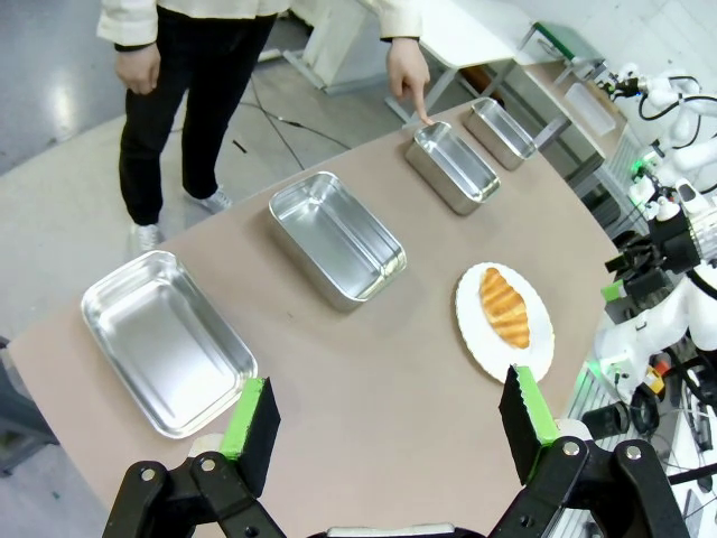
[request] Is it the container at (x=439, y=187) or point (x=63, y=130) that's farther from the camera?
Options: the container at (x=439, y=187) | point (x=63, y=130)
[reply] point (x=63, y=130)
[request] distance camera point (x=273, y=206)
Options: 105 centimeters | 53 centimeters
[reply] 53 centimeters
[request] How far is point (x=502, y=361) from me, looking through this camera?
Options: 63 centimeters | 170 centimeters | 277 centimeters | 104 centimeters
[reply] 63 centimeters
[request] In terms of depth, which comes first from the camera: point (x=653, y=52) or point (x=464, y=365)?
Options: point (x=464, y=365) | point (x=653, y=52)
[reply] point (x=464, y=365)
